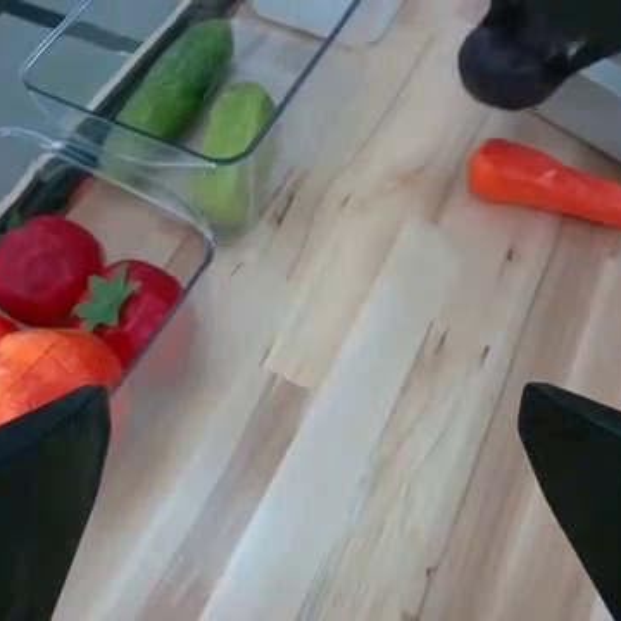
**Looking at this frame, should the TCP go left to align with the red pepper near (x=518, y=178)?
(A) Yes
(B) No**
(B)

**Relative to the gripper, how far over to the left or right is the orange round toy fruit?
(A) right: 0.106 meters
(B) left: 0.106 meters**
(B)

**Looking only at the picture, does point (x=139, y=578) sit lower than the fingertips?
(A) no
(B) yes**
(B)

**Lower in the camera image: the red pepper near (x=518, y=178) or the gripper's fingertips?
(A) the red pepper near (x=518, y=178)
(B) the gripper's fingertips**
(B)

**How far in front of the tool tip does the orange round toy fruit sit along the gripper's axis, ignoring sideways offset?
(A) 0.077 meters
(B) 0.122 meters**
(B)

